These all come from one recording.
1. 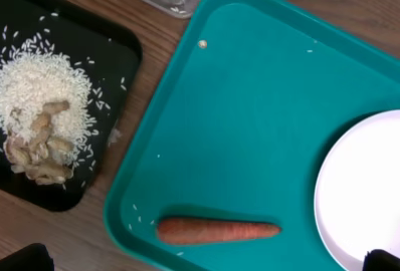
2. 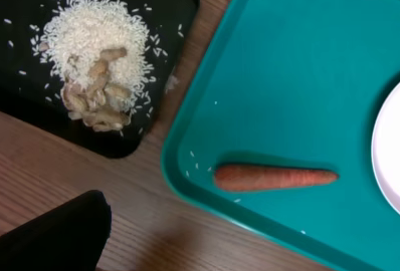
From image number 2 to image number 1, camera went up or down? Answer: Up.
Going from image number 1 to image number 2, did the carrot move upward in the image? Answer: Yes.
